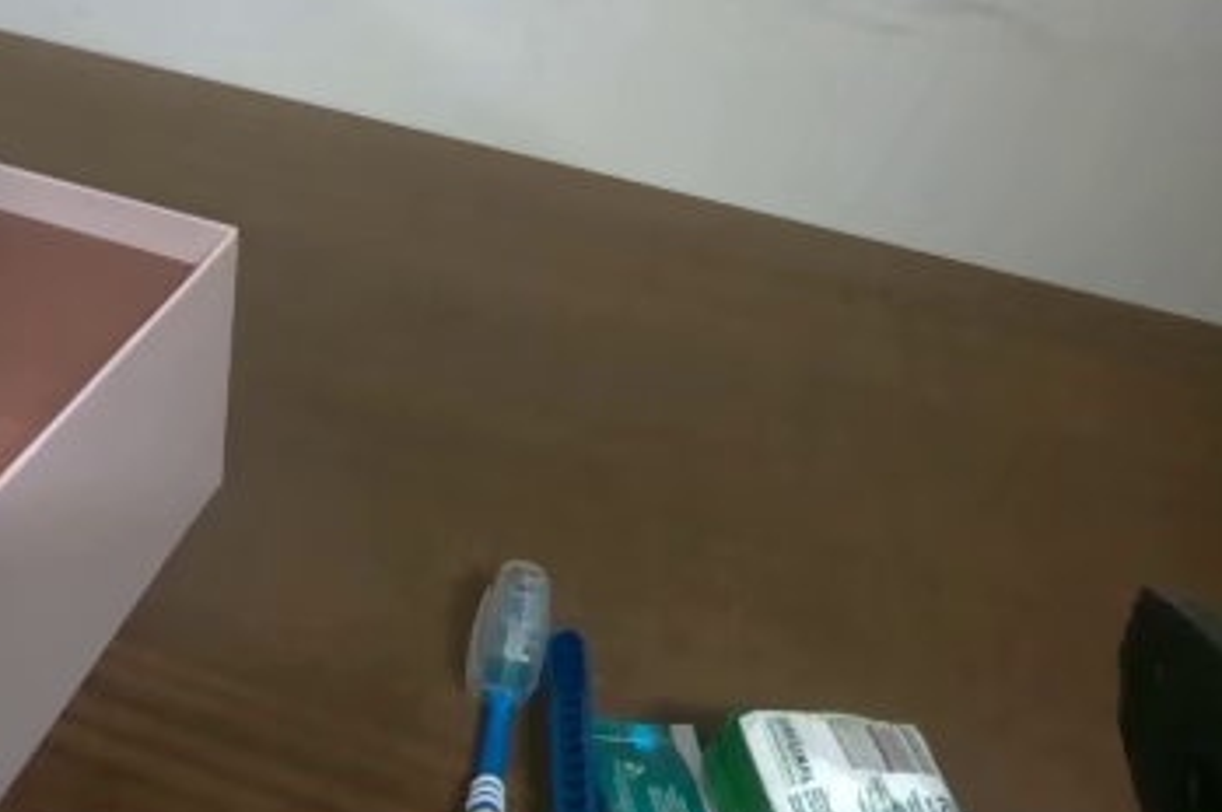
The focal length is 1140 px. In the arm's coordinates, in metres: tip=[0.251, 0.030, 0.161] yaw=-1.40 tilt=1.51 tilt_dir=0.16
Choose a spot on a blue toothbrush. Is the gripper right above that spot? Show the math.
Blue toothbrush: at (512, 610)
Where the gripper would land: below the image
Offset right in the image ≈ 0.033 m
Offset up in the image ≈ 0.161 m
Image right, in the arm's axes = (cos(yaw), sin(yaw)) = (cos(-1.40), sin(-1.40)) = (0.170, -0.985)
Image up, in the arm's axes = (-sin(yaw), cos(yaw)) = (0.985, 0.170)
Move = offset right × image right + offset up × image up = 0.033 × (0.170, -0.985) + 0.161 × (0.985, 0.170) = (0.164, -0.005) m
Target = tip + move = (0.251, 0.030) + (0.164, -0.005) = (0.415, 0.025) m
Length of the move = √(0.164² + (-0.005)²) = 0.164 m
Lined up (within 0.02 m)? 0.164 ≥ 0.02, so no
